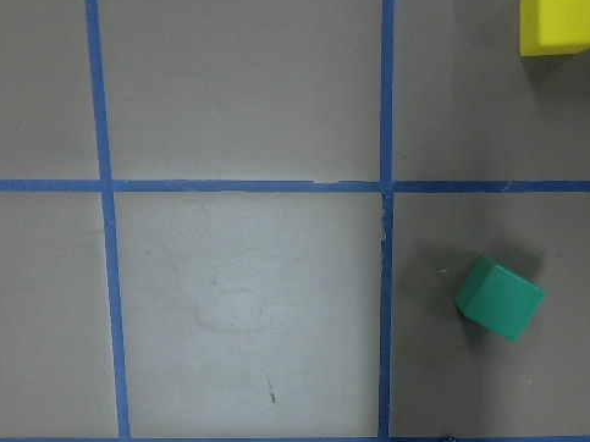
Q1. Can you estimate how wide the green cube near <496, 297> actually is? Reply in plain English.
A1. I'd put it at 0.061 m.

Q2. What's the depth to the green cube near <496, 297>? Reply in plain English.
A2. 0.451 m from the camera.

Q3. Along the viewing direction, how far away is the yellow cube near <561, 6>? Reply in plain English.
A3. I'd estimate 0.414 m.

